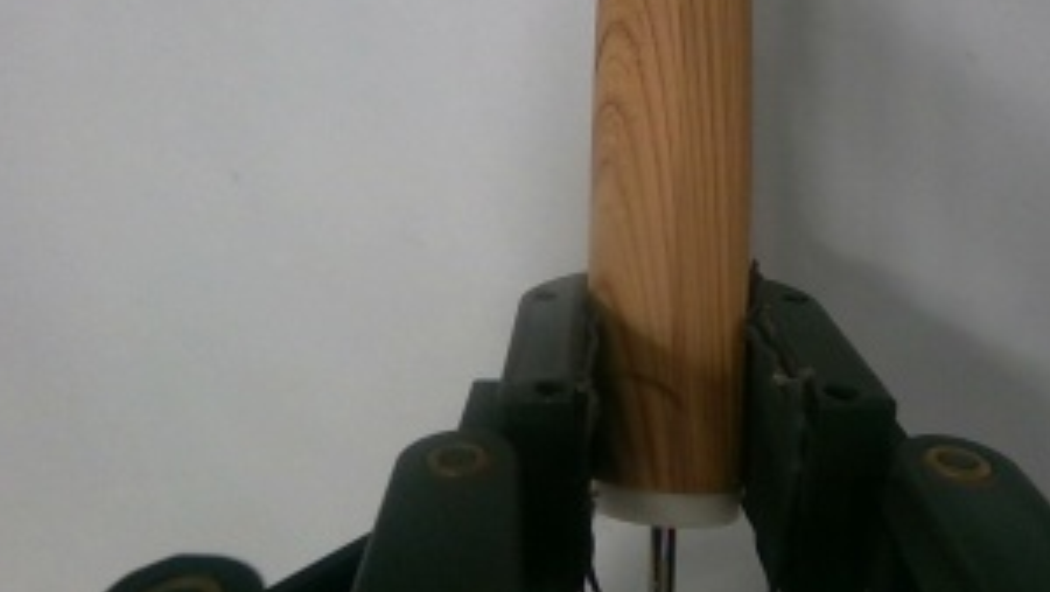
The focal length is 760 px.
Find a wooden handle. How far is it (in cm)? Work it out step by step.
Pixel: (673, 75)
Endpoints: (594, 202), (748, 205)
Size in pixels = √((748 - 594)² + (205 - 202)²) = 154 px
Physical size ≈ 2.0 cm
Depth = focal length × physical size / size in pixels = 760 × 2.0 / 154 = 9.9 cm
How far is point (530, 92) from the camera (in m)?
0.146
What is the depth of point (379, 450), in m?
0.150
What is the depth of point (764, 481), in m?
0.087
